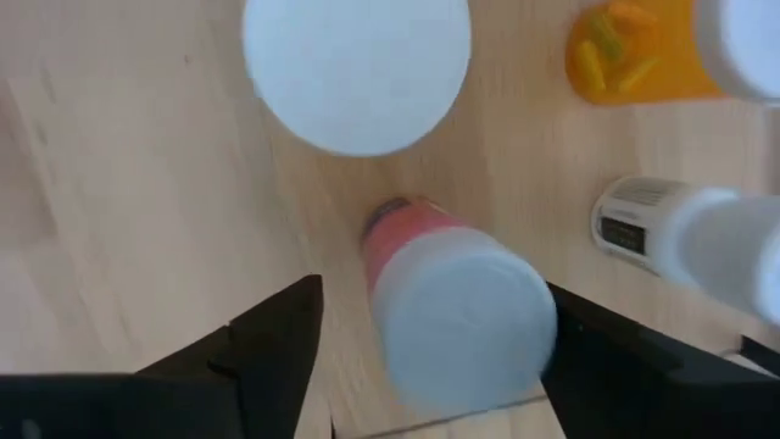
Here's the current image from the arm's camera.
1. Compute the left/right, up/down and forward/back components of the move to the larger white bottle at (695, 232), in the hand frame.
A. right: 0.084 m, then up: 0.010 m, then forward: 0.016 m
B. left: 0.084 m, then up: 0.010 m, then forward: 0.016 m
A
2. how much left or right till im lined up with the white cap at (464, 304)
right: 0.006 m
